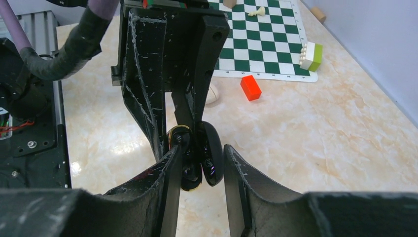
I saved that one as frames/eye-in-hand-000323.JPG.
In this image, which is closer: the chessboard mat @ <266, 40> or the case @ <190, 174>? case
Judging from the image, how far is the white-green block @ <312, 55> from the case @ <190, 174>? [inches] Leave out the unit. 18.7
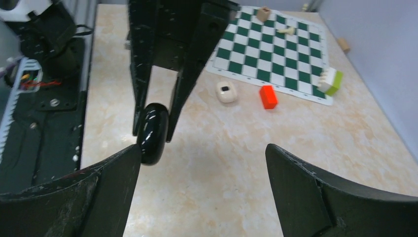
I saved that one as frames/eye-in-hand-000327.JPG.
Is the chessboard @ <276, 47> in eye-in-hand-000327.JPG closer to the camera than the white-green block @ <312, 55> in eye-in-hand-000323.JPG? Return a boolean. false
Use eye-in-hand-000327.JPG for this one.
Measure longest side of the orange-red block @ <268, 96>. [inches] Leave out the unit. 2.2
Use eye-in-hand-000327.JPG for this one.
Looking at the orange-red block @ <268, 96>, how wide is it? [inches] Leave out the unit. 1.4
